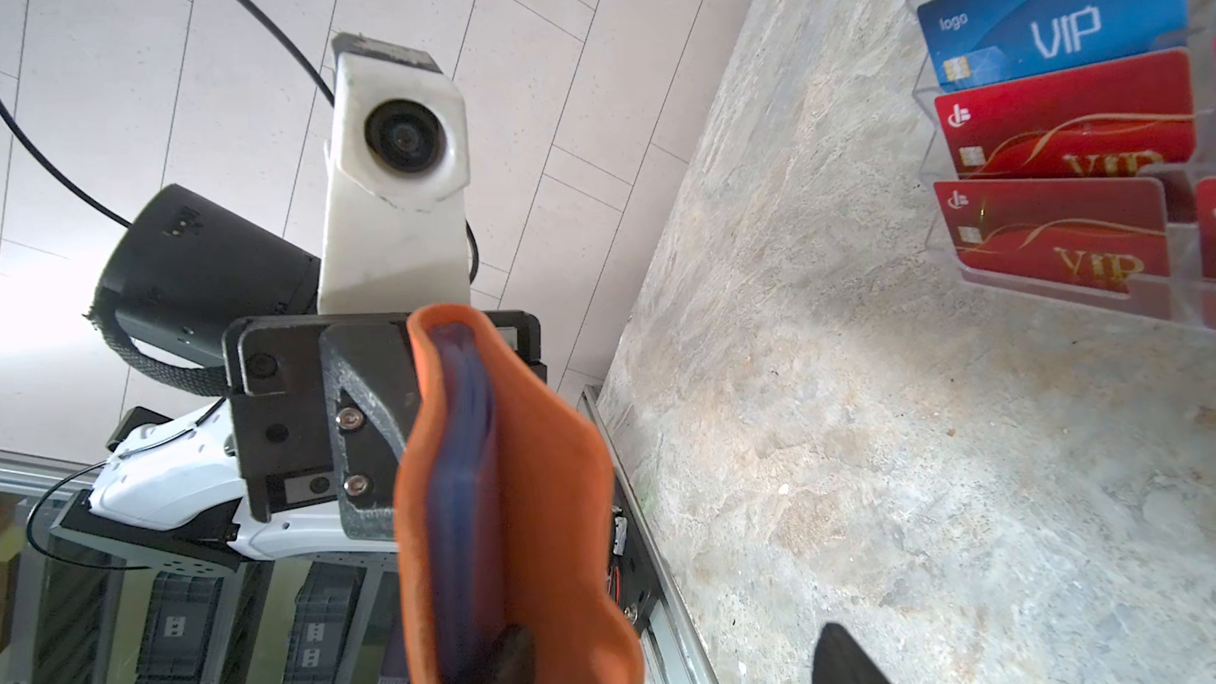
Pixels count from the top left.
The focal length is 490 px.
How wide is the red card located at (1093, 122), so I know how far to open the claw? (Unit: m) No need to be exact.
About 0.04m.
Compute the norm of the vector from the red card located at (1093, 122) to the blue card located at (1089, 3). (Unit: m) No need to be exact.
About 0.03m.
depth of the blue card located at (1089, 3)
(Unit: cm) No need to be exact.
About 15cm.
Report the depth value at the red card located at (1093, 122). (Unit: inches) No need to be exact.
About 6in.
